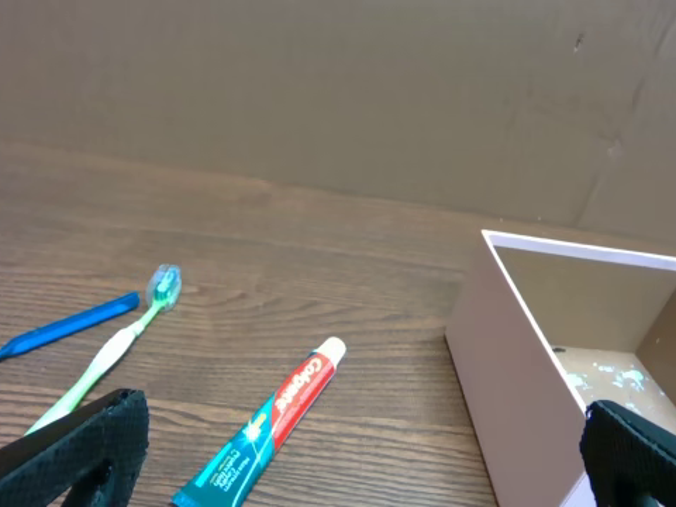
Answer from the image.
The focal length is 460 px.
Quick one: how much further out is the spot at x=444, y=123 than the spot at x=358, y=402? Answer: Around 246 mm, I think.
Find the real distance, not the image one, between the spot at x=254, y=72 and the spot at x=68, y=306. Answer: Looks like 324 mm.
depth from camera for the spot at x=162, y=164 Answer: Approximately 594 mm.
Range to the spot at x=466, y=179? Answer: The camera is 597 mm from the spot at x=466, y=179.
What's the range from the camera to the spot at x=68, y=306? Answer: Depth: 351 mm.
